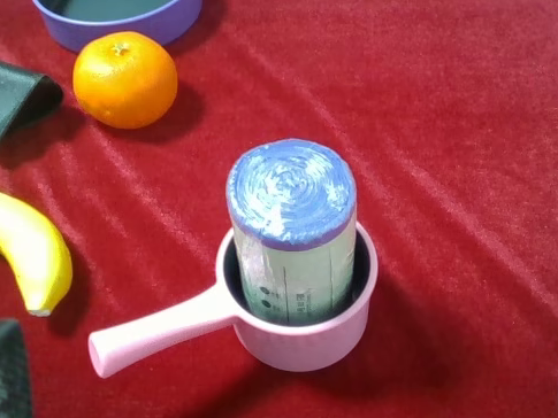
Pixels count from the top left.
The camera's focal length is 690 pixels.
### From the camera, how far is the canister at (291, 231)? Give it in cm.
31 cm

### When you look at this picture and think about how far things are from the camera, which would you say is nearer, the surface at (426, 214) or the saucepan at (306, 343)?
the saucepan at (306, 343)

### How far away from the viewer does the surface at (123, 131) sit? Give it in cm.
52 cm

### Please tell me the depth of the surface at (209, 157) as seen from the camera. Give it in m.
0.50 m

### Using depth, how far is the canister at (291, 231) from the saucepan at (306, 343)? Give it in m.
0.08 m

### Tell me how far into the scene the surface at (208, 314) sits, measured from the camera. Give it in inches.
14 in

